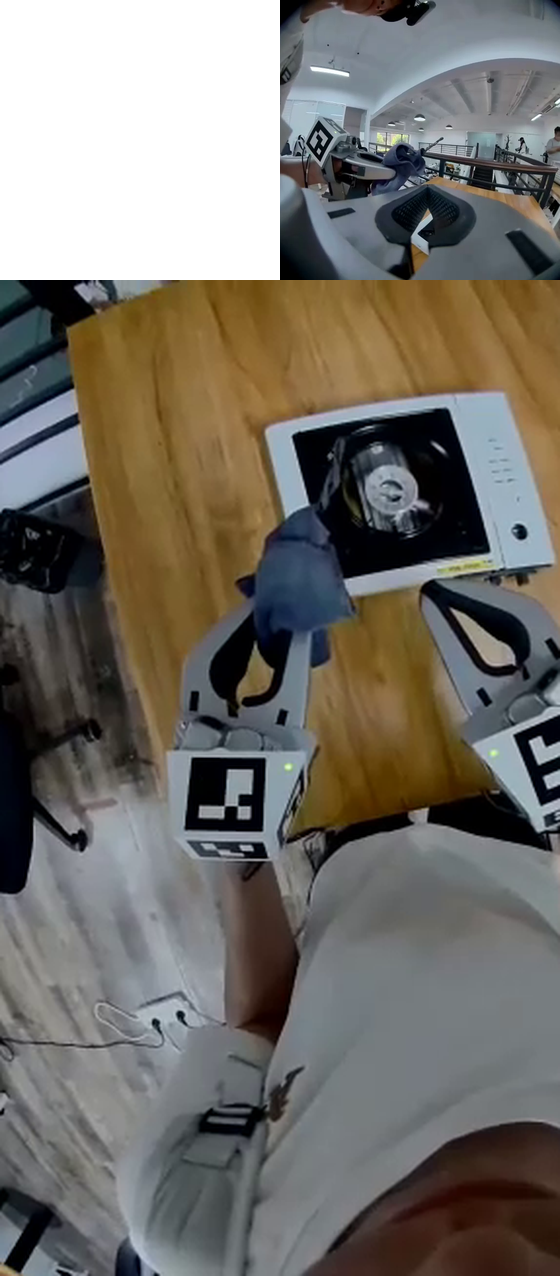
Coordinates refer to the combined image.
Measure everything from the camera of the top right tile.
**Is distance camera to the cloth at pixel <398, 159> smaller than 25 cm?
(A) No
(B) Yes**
B

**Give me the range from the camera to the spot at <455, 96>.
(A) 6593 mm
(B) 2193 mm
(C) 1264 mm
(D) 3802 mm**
D

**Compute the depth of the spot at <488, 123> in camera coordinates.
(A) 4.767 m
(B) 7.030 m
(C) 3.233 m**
A

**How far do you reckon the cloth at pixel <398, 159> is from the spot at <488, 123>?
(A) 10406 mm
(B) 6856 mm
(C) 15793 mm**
B

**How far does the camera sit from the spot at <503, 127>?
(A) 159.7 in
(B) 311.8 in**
A

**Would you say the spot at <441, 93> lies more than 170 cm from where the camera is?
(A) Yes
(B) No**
A

